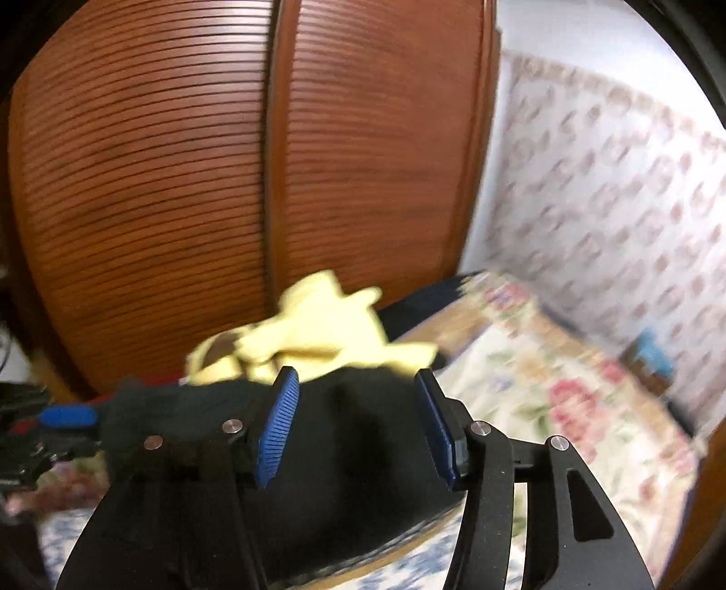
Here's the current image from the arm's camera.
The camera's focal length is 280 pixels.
Q1. What's the camera's distance to the floral quilt near column 567, row 377? I need it in m. Number only.
A1. 0.722

Q2. closer one? pixel column 155, row 103 / pixel column 216, row 276
A2. pixel column 155, row 103

Q3. Quick one: depth of pixel column 426, row 107? I need it in m. Number only.
A3. 0.644

Q4. How far is pixel column 399, row 159 from me, looking through this camera? I need it in m. Number only.
A4. 0.704

Q5. Pixel column 191, row 456 and pixel column 303, row 199: which is further from the camera?
A5. pixel column 303, row 199

